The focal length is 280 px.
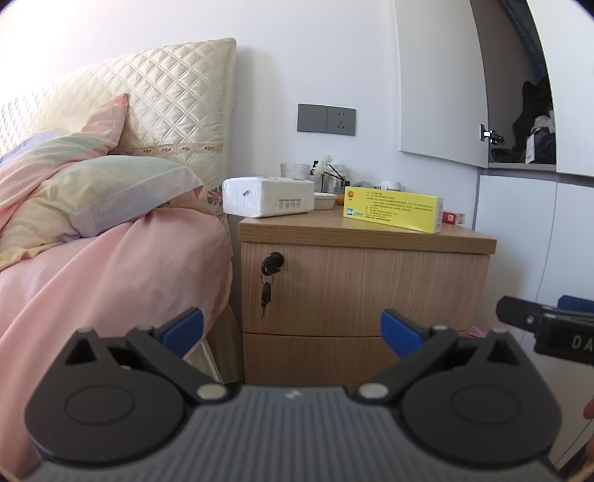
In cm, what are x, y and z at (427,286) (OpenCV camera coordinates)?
(20.0, 6.1, 37.8)

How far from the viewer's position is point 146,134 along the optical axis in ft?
1.92

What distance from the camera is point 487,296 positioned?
28.45 inches

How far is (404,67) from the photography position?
0.67 m

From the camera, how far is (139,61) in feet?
1.81

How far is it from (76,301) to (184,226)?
0.30 m

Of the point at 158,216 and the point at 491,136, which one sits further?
the point at 491,136

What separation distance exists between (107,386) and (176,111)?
2.277ft

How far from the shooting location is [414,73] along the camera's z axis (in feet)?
2.20

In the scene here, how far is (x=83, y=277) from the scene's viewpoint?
0.606 ft

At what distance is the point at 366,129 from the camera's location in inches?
29.20

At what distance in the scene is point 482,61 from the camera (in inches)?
25.16

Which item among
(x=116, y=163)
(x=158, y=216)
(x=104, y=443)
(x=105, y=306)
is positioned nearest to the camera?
(x=104, y=443)

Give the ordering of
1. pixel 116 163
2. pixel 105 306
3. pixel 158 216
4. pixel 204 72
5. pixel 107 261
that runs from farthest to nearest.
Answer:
pixel 204 72 > pixel 158 216 > pixel 116 163 > pixel 107 261 > pixel 105 306

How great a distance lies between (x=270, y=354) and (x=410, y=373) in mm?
371

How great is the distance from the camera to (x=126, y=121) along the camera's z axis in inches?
22.65

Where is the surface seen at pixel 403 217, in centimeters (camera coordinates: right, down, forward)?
(15.9, -4.2, 37.7)

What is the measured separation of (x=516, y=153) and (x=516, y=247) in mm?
314

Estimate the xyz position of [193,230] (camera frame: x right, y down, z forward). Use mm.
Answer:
(-179, -29, 465)

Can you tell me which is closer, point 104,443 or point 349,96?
point 104,443

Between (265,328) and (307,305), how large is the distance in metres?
0.07

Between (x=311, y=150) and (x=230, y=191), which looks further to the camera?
(x=311, y=150)

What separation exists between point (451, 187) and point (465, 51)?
1.690ft
